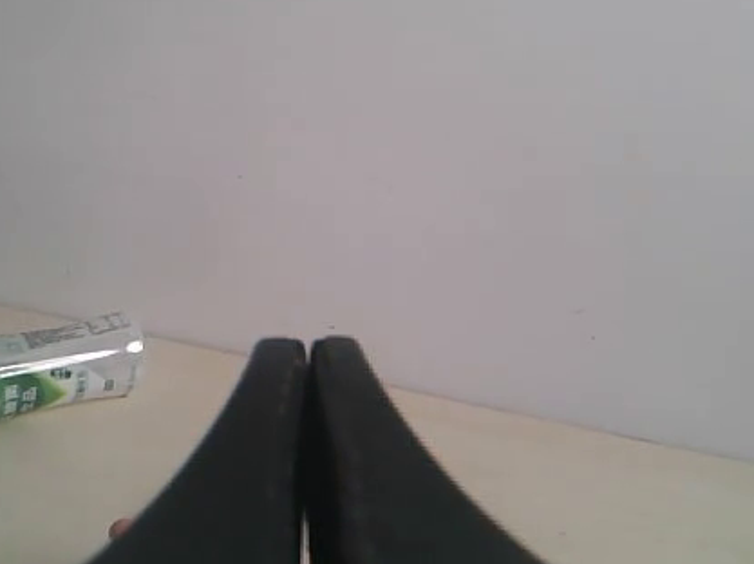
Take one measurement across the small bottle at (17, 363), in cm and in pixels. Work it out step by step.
True span ≈ 5.6 cm
Endpoints: (12, 334), (26, 411)
Span in pixels = √((26 - 12)² + (411 - 334)²) = 78 px
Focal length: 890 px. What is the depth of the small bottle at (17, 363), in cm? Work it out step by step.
Distance = focal length · true span / span in pixels = 890 · 5.6 / 78 = 63.9 cm
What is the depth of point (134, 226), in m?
0.777
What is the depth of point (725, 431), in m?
0.701
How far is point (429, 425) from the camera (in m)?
0.708
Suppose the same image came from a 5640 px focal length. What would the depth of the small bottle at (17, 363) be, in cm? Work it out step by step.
Distance = focal length · true span / span in pixels = 5640 · 5.6 / 78 = 404.9 cm
